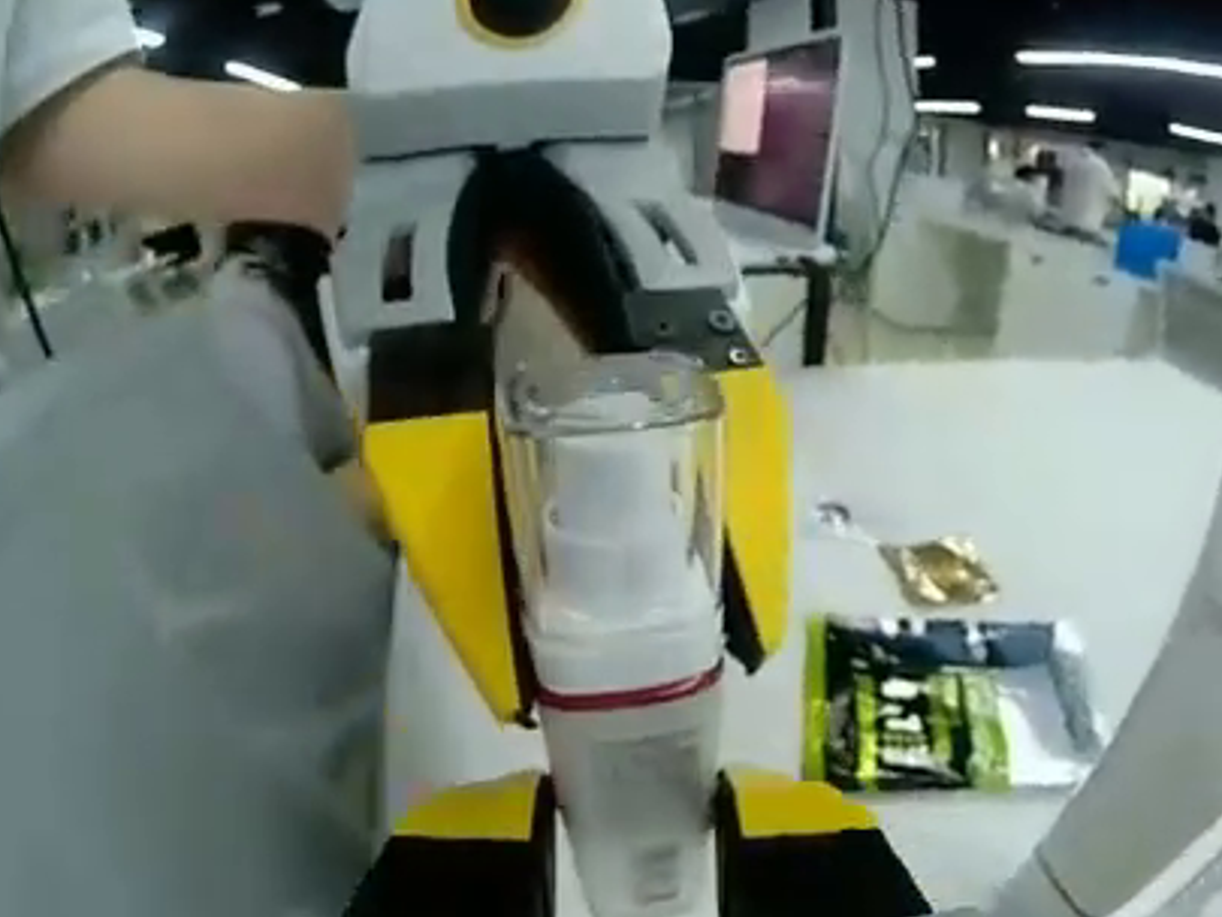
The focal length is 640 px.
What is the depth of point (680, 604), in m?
0.084
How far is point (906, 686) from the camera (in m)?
0.278
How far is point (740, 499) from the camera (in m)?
0.101
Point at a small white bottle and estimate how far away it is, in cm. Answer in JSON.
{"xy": [611, 444], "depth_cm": 7.4}
